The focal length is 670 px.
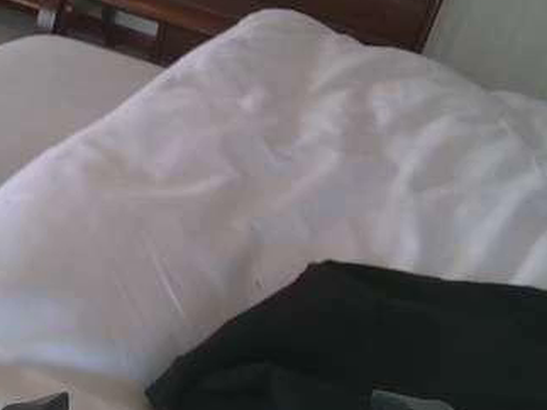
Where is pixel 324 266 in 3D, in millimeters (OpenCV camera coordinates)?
(32, 41, 447)

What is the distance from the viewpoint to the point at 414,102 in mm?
1065

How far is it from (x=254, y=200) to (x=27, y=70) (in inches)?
35.49

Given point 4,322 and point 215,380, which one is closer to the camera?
point 4,322

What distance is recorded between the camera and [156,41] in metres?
3.155

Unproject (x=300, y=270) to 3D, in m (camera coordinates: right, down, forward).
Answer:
(0.018, 0.046, 0.468)

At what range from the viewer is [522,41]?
3.442 m

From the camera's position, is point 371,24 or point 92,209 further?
point 371,24

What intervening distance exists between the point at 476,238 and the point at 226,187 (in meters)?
0.246

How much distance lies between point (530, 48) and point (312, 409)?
11.370 feet

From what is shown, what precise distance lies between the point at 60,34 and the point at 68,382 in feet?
4.946

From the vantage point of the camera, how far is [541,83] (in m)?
3.501

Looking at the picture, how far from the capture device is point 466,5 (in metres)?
3.409

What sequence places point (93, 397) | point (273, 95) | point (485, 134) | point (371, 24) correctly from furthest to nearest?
point (371, 24) → point (485, 134) → point (273, 95) → point (93, 397)

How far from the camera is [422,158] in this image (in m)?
0.803

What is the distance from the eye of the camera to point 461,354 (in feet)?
1.349

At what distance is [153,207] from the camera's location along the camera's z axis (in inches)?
16.33

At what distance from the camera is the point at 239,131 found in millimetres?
617

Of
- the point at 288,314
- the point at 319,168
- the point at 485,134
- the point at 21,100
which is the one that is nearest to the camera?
the point at 288,314

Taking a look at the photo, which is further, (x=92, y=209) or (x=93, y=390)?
(x=92, y=209)

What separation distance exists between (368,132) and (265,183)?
312mm

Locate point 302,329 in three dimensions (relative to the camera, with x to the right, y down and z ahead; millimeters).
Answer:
(15, 68, 364)

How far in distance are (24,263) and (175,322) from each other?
81 millimetres
